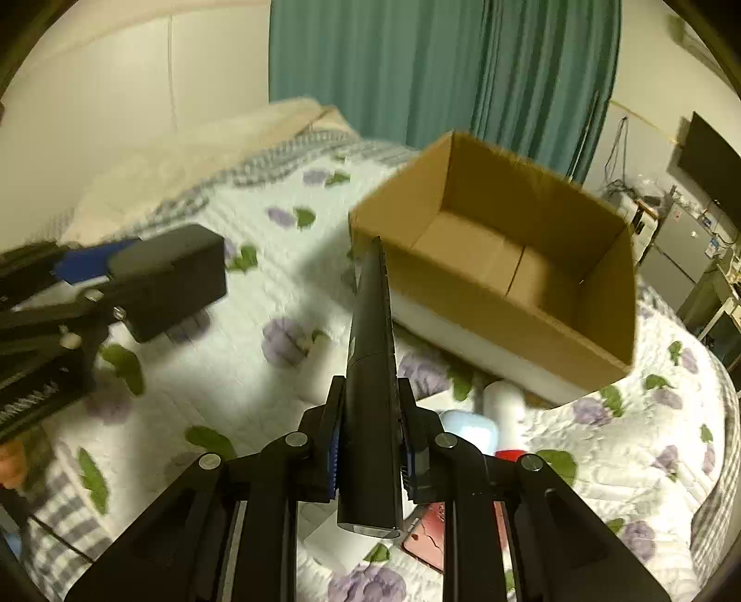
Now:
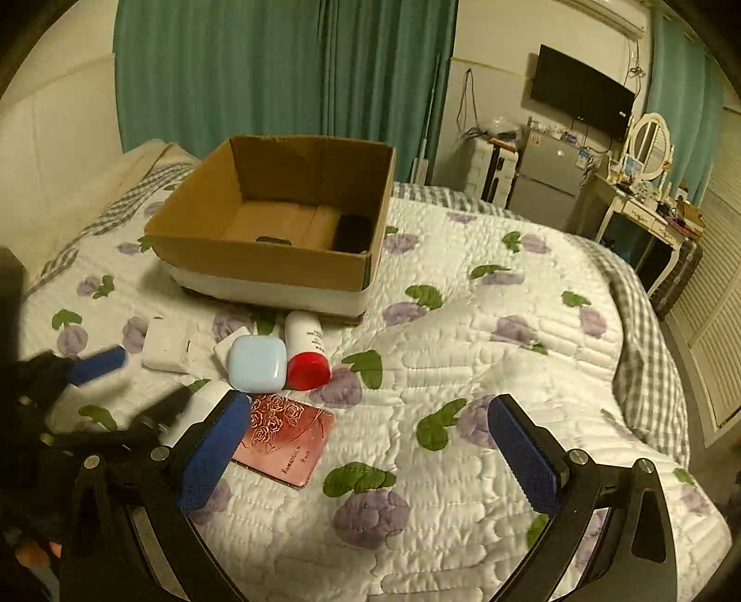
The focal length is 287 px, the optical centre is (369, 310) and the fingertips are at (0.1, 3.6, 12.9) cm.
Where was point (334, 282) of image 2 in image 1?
[573, 375]
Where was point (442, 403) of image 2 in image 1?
[605, 518]
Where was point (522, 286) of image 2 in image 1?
[682, 413]
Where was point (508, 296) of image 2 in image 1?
[673, 422]
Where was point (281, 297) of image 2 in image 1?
[496, 362]
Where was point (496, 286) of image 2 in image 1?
[666, 408]
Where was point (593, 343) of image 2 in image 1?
[702, 479]
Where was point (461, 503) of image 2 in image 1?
out of view
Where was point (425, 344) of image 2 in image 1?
[614, 461]
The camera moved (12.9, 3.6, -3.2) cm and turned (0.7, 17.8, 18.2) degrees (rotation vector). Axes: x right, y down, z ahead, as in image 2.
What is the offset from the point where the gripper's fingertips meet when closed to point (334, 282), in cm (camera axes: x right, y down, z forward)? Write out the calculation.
In image 1: (573, 375)
Lens distortion: too large to triangulate
Depth ≈ 23.0 cm
Right of the camera = (x − centre x) × depth ÷ focal length = (334 − 369) × 23.0 ÷ 287 = -2.8 cm
Down from the camera = (y − centre y) × depth ÷ focal length = (282 − 310) × 23.0 ÷ 287 = -2.2 cm
From the fingertips = (right, down, depth) − fingertips = (-2.8, -2.2, 23.0) − (0.1, 3.6, 12.9) = (-2.9, -5.8, 10.1) cm
Would closing now pinch that exact spot? no
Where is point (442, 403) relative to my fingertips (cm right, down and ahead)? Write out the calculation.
In image 1: (605, 518)
Lens distortion: too large to triangulate
Depth ≈ 20.6 cm
Right of the camera ≈ 5.5 cm
Down from the camera ≈ 7.1 cm
From the fingertips = (right, down, depth) − fingertips = (5.5, 7.1, 20.6) − (0.1, 3.6, 12.9) = (5.4, 3.5, 7.7) cm
Would closing now pinch that exact spot? no
